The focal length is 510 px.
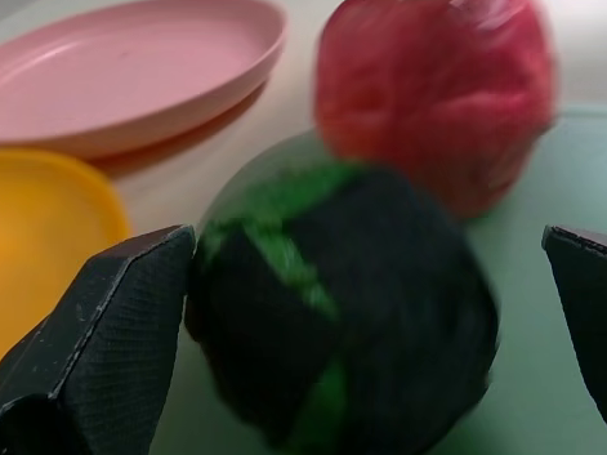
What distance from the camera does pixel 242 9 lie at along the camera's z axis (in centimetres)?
32.9

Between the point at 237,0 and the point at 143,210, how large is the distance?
0.197 metres

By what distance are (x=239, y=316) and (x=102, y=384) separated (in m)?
0.023

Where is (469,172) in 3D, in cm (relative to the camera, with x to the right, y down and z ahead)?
(4.9, -1.6, 14.7)

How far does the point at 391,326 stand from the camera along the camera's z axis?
78 millimetres

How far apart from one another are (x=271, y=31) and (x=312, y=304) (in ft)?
0.834

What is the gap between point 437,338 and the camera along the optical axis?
0.082 m

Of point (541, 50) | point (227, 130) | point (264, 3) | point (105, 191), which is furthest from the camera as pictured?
point (264, 3)

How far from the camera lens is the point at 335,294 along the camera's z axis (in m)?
0.077

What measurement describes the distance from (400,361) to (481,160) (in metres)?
0.085

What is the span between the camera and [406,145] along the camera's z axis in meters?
0.141

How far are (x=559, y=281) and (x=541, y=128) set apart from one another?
68 millimetres

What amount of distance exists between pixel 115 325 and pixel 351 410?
1.44 inches

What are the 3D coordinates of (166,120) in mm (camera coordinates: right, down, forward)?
(-61, -48, 227)

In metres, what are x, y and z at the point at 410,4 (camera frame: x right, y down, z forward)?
(0.030, -0.062, 0.136)

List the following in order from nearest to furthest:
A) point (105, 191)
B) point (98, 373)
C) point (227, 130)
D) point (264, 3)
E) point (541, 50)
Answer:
point (98, 373) < point (541, 50) < point (105, 191) < point (227, 130) < point (264, 3)

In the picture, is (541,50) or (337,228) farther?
(541,50)

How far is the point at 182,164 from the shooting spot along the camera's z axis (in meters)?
0.229

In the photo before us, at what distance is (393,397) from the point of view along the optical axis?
7.9 centimetres

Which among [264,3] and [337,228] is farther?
[264,3]

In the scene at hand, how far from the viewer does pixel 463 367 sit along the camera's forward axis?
0.281 feet

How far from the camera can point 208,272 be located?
0.290ft

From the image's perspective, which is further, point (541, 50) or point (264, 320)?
point (541, 50)
